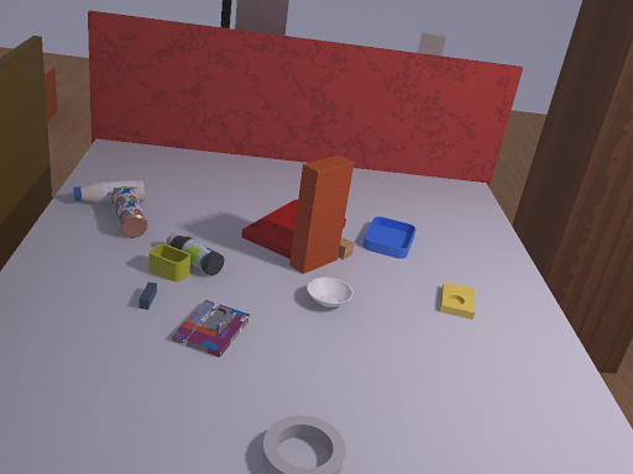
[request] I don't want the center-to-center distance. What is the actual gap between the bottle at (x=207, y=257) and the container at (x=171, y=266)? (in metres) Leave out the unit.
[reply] 0.008
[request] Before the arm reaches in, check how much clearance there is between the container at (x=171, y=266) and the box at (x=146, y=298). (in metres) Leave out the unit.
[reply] 0.045
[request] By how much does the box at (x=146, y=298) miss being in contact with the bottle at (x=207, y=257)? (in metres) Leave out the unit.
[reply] 0.096
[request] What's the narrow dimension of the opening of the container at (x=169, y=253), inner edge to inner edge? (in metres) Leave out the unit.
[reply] 0.037
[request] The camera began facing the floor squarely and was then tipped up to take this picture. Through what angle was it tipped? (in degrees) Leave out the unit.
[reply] 61
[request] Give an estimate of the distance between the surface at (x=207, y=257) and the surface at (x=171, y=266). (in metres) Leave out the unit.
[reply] 0.067
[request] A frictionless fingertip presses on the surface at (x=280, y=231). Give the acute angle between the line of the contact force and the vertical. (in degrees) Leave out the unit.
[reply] 0
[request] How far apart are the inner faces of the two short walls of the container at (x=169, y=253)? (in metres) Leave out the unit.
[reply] 0.063
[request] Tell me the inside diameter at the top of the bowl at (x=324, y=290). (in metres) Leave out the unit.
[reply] 0.080
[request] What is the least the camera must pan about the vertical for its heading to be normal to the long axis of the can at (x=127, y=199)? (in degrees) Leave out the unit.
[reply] 67
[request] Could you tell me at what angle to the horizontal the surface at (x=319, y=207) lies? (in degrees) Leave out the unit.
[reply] 90
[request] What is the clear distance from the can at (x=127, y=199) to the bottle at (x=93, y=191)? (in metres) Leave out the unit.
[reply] 0.009
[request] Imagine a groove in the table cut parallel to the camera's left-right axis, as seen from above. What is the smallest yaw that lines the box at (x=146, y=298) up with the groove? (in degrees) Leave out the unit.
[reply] 87
